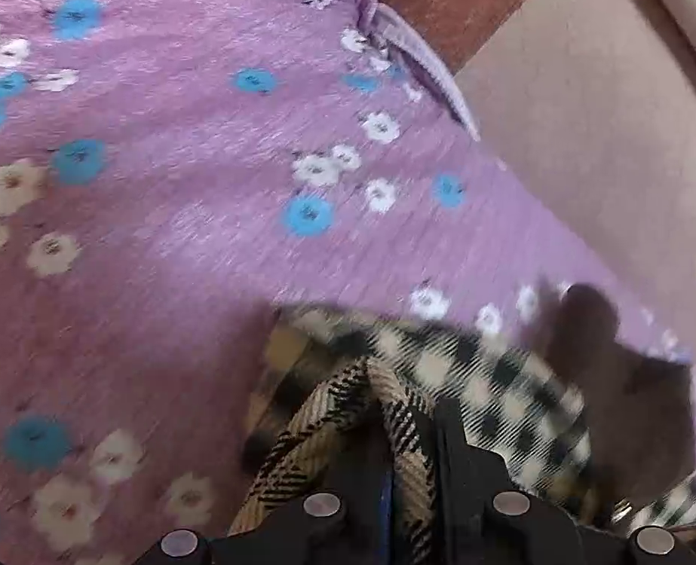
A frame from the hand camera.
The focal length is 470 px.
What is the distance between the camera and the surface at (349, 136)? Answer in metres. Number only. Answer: 0.251
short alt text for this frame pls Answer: Gripper holding checked cloth over floral fabric
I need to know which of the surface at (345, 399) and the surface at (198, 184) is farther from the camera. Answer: surface at (198, 184)
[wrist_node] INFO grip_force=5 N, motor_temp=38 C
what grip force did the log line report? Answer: The log line reported a grip force of 5 N.
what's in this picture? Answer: A black gripper is holding a piece of checked black and cream fabric over a purple cloth printed with white and blue flowers.
